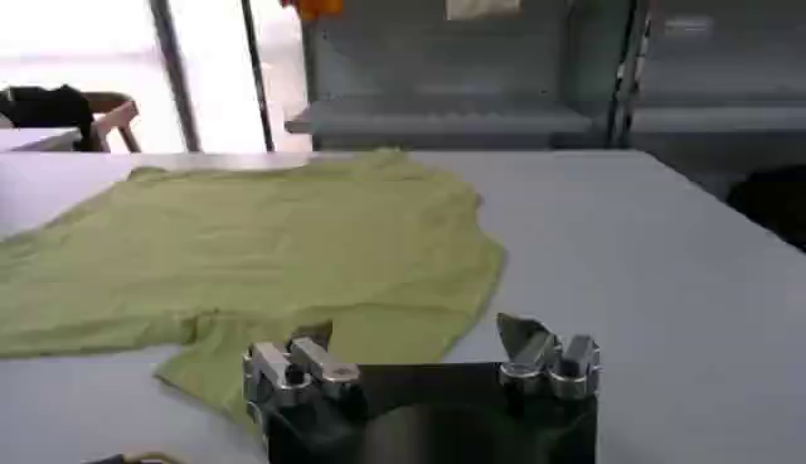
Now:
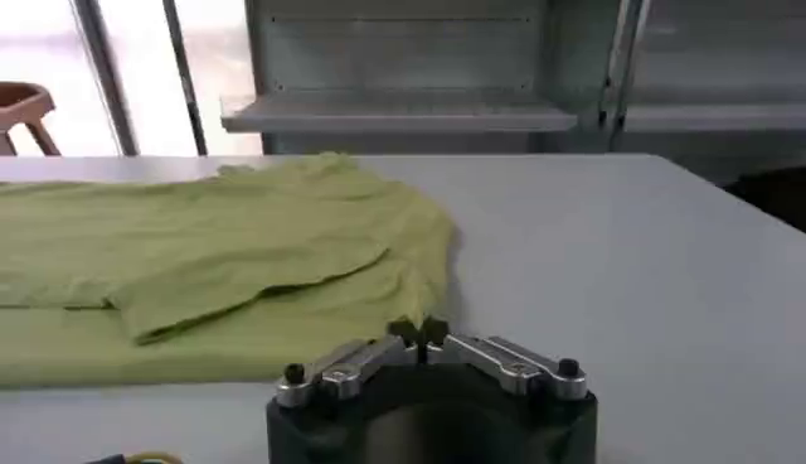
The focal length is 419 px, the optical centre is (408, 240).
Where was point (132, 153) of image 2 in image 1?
[195, 149]
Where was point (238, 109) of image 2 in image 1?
[296, 113]
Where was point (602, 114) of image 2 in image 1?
[612, 117]
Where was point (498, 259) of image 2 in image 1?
[508, 216]
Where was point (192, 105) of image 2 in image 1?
[263, 109]
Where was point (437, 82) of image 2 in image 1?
[468, 89]
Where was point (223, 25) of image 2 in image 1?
[281, 43]
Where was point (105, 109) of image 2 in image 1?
[175, 114]
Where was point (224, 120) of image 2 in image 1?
[287, 123]
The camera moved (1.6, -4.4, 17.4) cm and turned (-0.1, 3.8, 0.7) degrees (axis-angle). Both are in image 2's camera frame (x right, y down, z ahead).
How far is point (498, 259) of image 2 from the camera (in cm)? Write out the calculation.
Match in image 1: (508, 216)
Lens distortion: small
Corrected for the turn = (508, 216) rotated by (0.1, -3.8, -0.7) degrees = (479, 215)
Disparity in y = 215 - 259 = -44 px
Pixels from centre = 215 - 240 = -25 px
Depth = (focal length * move down - pixels from centre * move ahead) / disparity = (419 * (-4.4) - (-25) * 17.4) / (-44) = (-1843.6 - (-435)) / (-44) = -1408.6 / (-44) = 32.0 cm
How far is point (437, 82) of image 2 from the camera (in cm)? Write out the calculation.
Match in image 1: (468, 89)
Lens distortion: small
Corrected for the turn = (468, 89) rotated by (0.1, -3.8, -0.7) degrees = (438, 89)
Disparity in y = 89 - 82 = 7 px, too small to triangulate
Depth: about 135.6 cm
